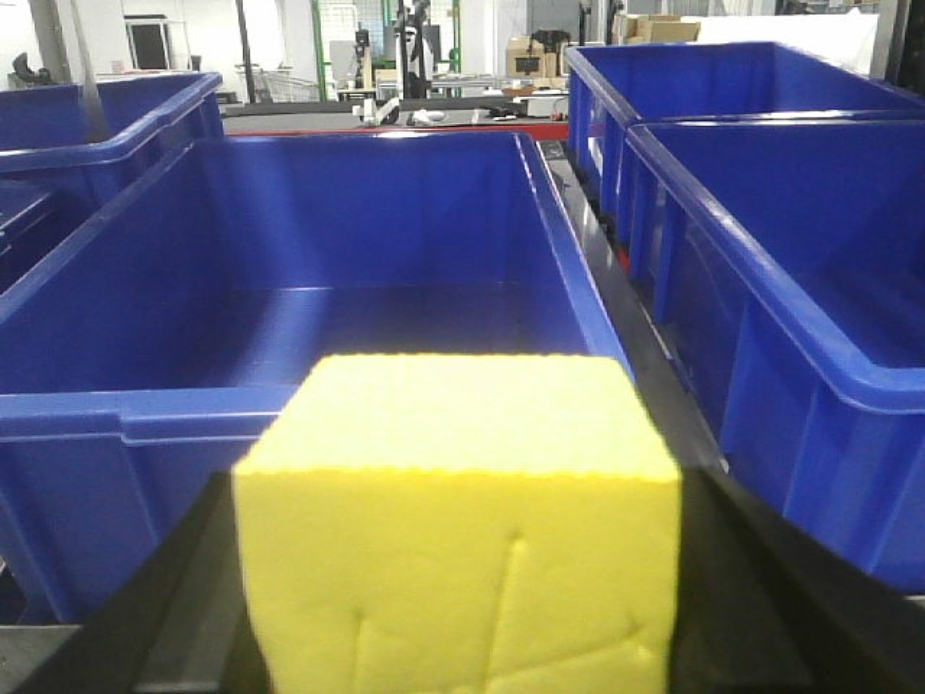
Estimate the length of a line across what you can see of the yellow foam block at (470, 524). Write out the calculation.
Actual span ≈ 4.7 cm
Edges: (237, 524), (680, 524)
Apparent span = 680 − 237 = 443 px
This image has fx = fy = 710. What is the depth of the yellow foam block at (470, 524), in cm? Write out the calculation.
Distance = focal length × actual span / apparent span = 710 × 4.7 / 443 = 7.5 cm
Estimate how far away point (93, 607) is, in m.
0.41
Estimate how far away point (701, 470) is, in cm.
11.8
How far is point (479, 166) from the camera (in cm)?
78.4
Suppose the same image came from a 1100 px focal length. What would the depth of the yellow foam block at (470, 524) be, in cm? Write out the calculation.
Distance = focal length × actual span / apparent span = 1100 × 4.7 / 443 = 11.7 cm
